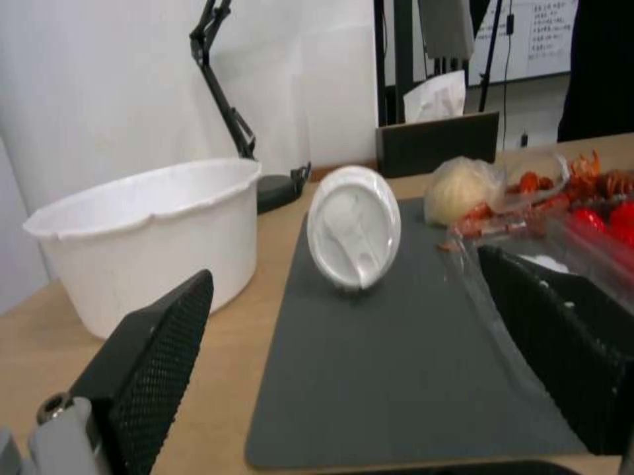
[request] i need the depth for pixel (x=129, y=342)
(1) 1.8 inches
(2) 1.0 inches
(3) 3.3 inches
[reply] 3
[request] what is distance between pixel (x=271, y=178) and pixel (x=129, y=342)
(1) 15.9 inches
(2) 35.6 inches
(3) 53.3 inches
(4) 23.8 inches
[reply] 4
[request] Pixel (x=230, y=278) closer than pixel (x=597, y=128)?
(1) Yes
(2) No
[reply] 1
[request] Which is the closer of the two, pixel (x=271, y=178) or pixel (x=343, y=324)?
(1) pixel (x=271, y=178)
(2) pixel (x=343, y=324)
[reply] 2
[request] Please report the distance between the lens and pixel (x=349, y=106).
(1) 11.2 inches
(2) 17.6 inches
(3) 27.6 inches
(4) 43.3 inches
[reply] 3
[request] Tell me how far it is between pixel (x=597, y=128) and pixel (x=349, y=106).
(1) 45.2 inches
(2) 28.2 inches
[reply] 2
[request] More than 40 inches between the camera and pixel (x=155, y=127)?
(1) No
(2) Yes
[reply] 1
